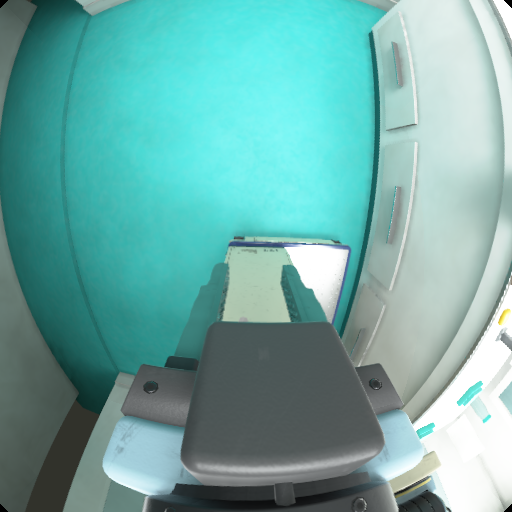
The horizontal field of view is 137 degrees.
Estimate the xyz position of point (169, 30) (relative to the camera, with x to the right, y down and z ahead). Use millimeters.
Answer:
(-484, -1262, 645)

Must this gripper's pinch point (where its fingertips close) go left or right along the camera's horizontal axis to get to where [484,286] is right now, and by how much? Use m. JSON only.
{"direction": "right", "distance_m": 0.625}

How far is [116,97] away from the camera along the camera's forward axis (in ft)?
2.571

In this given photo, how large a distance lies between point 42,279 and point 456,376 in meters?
2.564

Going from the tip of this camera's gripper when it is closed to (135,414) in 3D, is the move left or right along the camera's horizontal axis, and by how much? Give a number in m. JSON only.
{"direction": "left", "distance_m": 0.031}

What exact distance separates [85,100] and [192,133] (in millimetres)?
808

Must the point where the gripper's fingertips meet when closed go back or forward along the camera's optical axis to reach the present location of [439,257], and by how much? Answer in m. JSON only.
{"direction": "forward", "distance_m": 0.387}

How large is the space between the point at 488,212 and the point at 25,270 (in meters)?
2.886

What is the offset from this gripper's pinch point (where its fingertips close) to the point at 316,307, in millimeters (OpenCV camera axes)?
(33, 14, -58)

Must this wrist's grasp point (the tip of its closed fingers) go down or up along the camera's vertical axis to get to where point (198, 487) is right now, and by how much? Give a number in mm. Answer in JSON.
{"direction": "down", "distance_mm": 29}

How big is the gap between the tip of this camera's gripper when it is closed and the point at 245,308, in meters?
0.349

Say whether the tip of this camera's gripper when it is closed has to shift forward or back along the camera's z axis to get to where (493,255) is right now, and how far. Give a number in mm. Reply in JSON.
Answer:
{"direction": "forward", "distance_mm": 146}

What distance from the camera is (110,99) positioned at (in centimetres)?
78.3

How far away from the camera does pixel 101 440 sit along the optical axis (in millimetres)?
868

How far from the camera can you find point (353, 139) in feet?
3.044

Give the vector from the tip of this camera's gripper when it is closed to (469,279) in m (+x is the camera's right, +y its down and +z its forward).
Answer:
(0.642, 0.057, 0.246)

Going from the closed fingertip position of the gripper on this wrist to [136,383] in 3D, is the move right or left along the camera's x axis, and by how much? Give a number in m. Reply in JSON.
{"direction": "left", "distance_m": 0.035}

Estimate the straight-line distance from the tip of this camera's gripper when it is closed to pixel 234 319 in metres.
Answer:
0.318

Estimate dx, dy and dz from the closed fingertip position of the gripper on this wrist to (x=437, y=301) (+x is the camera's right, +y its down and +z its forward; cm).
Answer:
(63.4, 14.5, 38.1)

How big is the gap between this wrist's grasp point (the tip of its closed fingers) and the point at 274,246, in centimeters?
80.3
